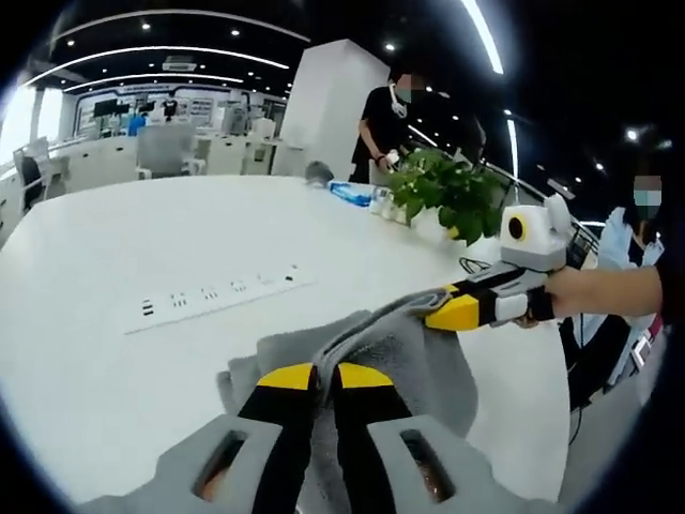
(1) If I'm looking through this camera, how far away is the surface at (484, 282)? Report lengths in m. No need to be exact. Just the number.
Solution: 0.20
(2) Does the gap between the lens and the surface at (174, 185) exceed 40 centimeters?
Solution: yes
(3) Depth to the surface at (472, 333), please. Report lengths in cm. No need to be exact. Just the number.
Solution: 33
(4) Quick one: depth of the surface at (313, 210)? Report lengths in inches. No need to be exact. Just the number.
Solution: 24
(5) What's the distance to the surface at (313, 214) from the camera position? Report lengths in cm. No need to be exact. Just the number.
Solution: 59
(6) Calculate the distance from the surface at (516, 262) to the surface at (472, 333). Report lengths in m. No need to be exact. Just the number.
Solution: 0.20
